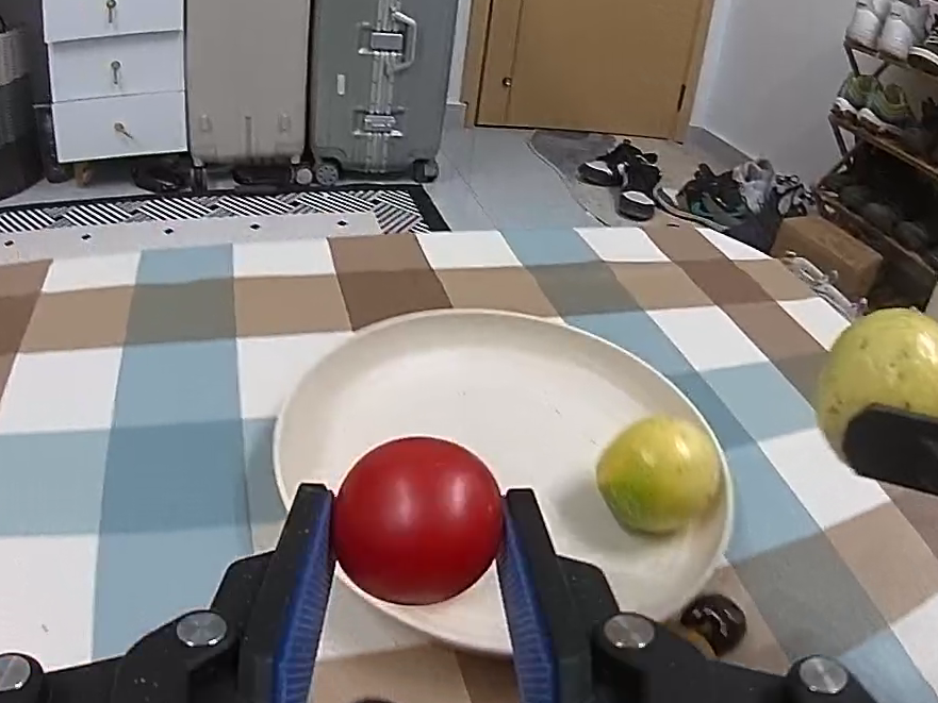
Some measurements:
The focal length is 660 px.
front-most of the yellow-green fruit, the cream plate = the yellow-green fruit
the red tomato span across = 0.030 metres
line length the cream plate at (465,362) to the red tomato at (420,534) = 0.270 metres
